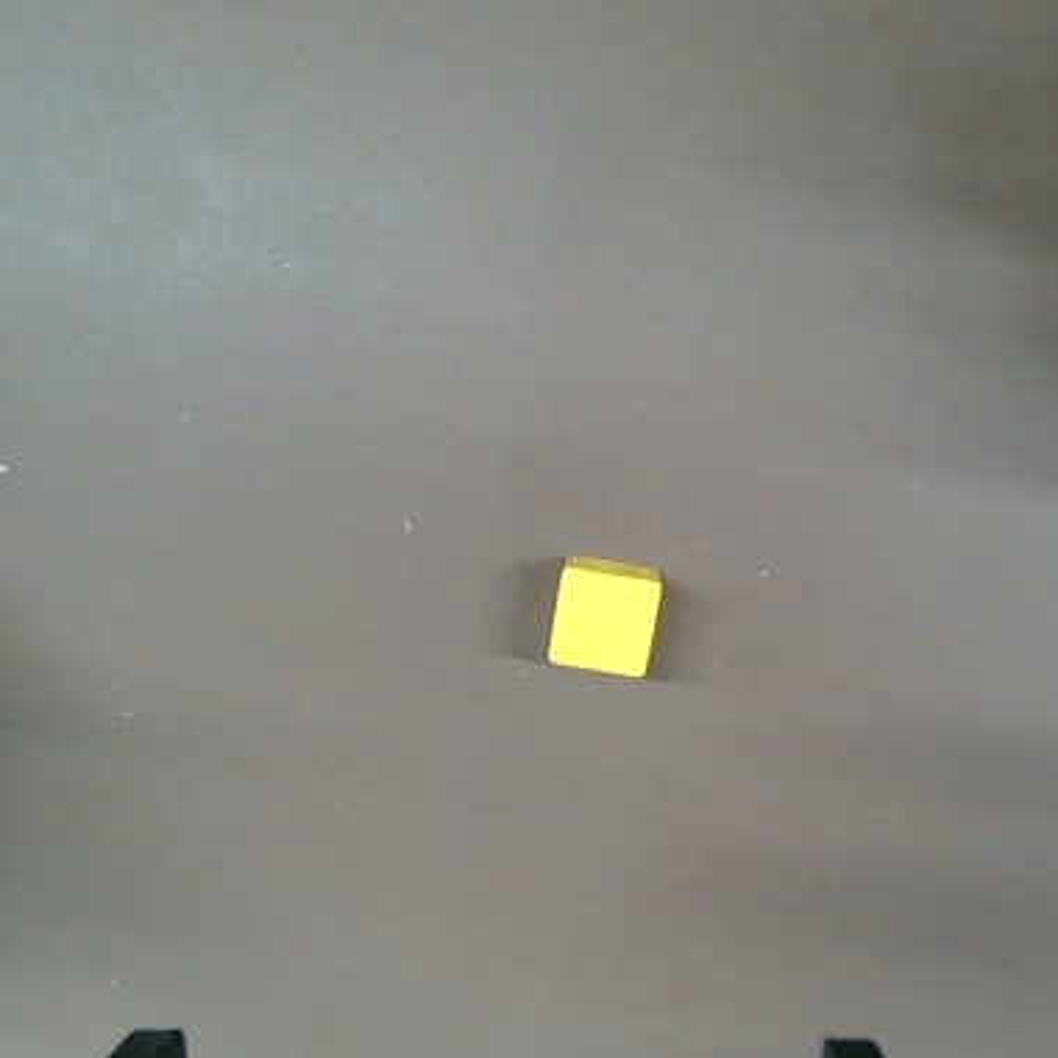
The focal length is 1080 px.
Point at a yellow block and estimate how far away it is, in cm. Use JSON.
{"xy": [608, 605], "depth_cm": 53.5}
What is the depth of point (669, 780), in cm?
60.7
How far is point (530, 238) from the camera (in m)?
0.542
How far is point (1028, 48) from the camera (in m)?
0.514
